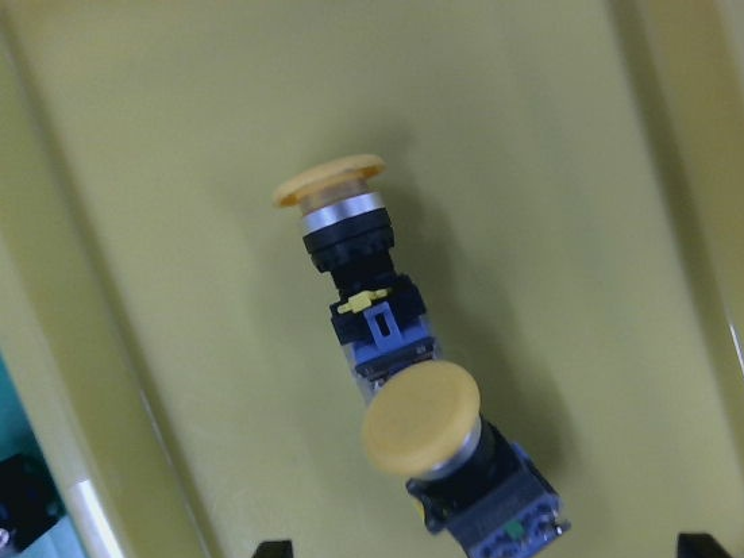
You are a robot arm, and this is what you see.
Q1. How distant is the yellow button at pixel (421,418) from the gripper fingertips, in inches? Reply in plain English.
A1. Right now, the yellow button at pixel (421,418) is 1.6 in from the gripper tips.

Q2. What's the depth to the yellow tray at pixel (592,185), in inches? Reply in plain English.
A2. The distance between the lens and the yellow tray is 9.3 in.

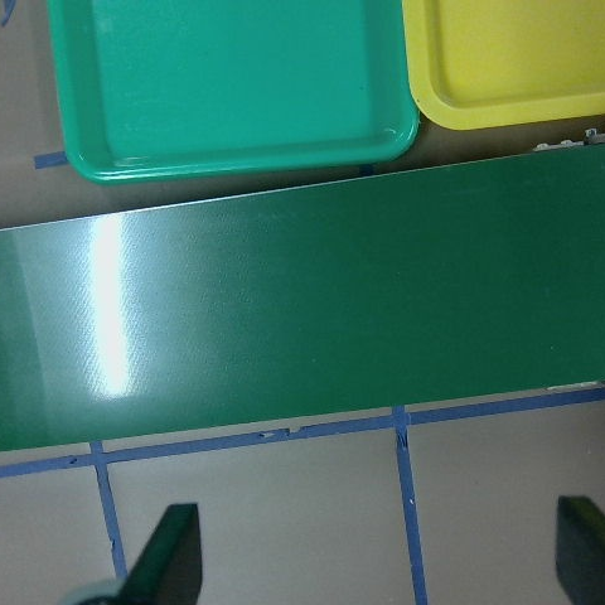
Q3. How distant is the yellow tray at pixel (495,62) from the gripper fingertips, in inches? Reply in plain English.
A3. Right now, the yellow tray is 14.3 in from the gripper tips.

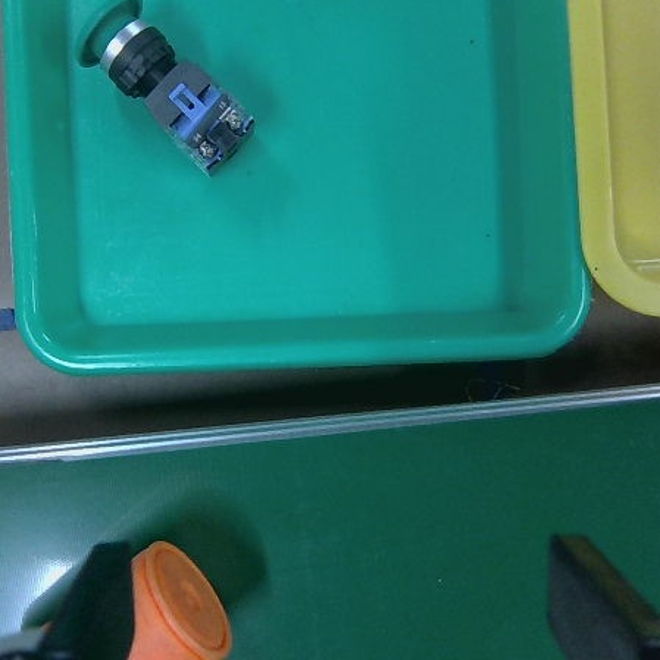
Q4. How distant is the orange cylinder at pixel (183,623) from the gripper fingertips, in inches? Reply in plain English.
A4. Right now, the orange cylinder at pixel (183,623) is 3.9 in from the gripper tips.

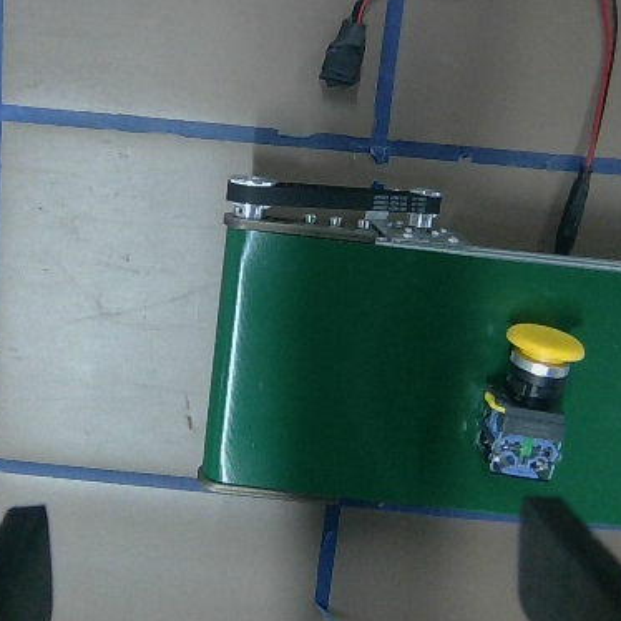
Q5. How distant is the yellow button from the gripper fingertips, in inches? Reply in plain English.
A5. Right now, the yellow button is 11.3 in from the gripper tips.

